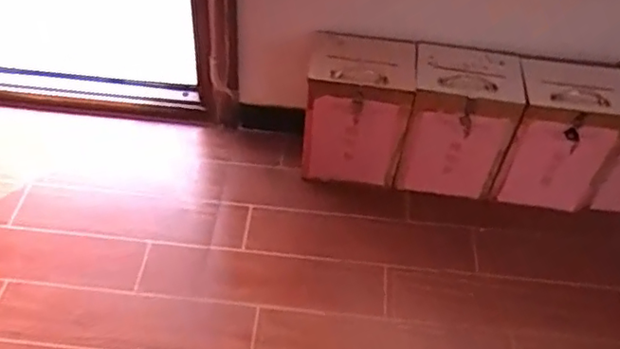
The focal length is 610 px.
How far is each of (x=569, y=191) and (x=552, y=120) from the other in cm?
25.2

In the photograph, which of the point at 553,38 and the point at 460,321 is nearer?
the point at 460,321

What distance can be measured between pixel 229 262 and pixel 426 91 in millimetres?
623

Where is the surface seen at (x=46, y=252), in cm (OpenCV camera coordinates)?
(-64.0, 19.0, 147.4)

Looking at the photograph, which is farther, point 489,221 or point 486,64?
point 489,221

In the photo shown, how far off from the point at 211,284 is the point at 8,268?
48.3cm

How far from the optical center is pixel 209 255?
149.5 cm

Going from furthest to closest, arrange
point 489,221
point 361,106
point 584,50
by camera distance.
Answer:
point 584,50 → point 489,221 → point 361,106

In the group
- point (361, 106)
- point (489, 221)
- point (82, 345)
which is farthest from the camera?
point (489, 221)

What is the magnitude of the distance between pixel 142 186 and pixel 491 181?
96.5cm

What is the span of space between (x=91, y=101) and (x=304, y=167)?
69.6 cm

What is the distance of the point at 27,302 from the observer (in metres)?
1.39

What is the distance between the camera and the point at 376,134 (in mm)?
1523

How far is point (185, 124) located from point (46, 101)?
42.6 centimetres

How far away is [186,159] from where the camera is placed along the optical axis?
1.74 metres

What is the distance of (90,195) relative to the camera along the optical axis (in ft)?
5.29

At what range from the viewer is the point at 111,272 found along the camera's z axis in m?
1.45

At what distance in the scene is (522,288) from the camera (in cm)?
149.3

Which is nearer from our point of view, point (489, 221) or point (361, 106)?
point (361, 106)

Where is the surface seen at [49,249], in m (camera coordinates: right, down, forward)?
(-0.635, 0.184, 1.479)

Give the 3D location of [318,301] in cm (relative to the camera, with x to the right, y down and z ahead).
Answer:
(1.9, 29.6, 142.0)

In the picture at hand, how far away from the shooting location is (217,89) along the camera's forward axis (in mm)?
1669

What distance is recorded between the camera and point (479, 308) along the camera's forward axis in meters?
1.45
